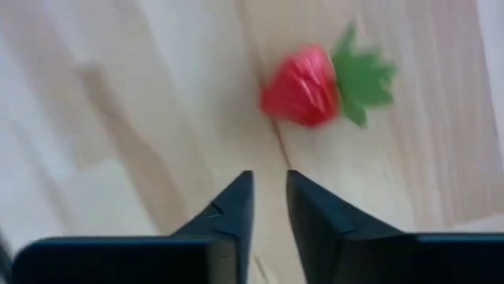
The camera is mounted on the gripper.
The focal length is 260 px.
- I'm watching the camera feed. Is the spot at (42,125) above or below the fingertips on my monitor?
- above
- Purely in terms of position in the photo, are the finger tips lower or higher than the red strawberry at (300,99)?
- lower
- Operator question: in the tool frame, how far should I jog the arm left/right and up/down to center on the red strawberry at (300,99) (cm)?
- right: 1.0 cm, up: 3.5 cm
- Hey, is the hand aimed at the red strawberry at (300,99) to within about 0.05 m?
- yes
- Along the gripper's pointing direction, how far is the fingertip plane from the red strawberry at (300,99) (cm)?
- 0.8 cm
